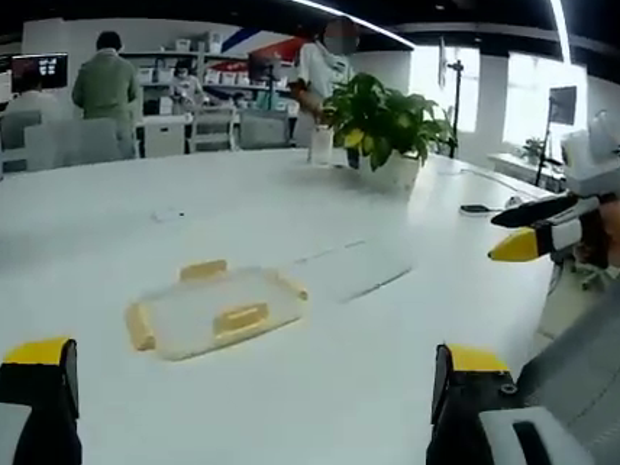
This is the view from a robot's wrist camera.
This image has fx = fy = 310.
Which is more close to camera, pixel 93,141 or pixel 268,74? Going with pixel 93,141.
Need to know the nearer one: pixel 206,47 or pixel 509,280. Should be pixel 509,280.
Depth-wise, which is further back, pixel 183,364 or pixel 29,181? It's pixel 29,181.
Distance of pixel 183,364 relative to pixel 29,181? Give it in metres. Just about 0.870 m.
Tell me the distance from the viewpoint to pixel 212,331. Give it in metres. That's 0.293 m.
